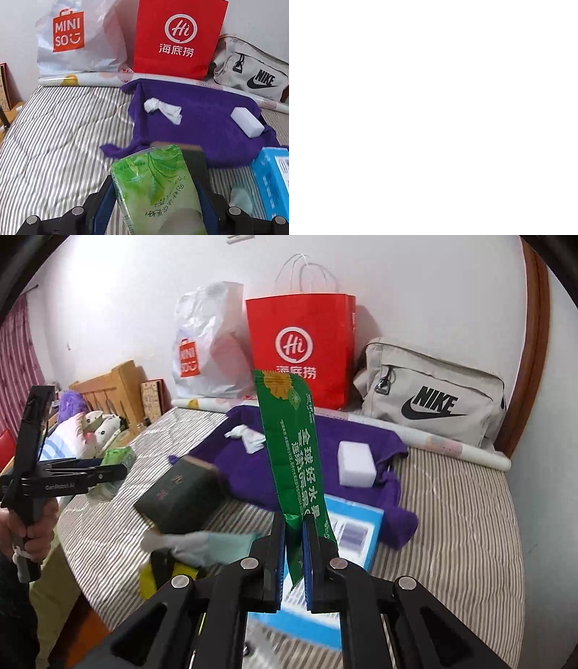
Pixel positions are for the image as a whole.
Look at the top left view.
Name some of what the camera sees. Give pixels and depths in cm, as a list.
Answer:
- blue packet (281, 183): 18.6 cm
- purple towel (201, 122): 34.8 cm
- green tissue pack (158, 202): 8.8 cm
- striped bed (52, 154): 25.4 cm
- white sponge block (246, 120): 33.0 cm

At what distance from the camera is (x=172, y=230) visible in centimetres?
7.8

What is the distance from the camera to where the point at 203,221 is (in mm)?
83

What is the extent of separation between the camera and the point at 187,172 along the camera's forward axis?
10.4 centimetres

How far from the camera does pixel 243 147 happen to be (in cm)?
30.6

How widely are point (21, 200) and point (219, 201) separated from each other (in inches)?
10.81

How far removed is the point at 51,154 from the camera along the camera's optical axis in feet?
0.833

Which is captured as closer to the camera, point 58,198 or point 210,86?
point 58,198

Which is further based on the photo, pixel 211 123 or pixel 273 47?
pixel 273 47

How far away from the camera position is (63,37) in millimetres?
318

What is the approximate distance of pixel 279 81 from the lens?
429 millimetres

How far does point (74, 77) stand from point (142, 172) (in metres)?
0.357

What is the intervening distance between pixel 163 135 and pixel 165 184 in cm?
21.1

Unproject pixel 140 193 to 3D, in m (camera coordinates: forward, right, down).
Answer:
(0.092, -0.003, 0.046)

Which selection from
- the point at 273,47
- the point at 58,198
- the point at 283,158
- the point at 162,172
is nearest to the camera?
the point at 162,172

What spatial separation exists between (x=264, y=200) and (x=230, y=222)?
0.813 ft

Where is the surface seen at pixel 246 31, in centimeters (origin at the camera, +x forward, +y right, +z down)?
(46.8, 36.9, -33.8)

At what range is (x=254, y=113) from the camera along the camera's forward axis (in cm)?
37.4
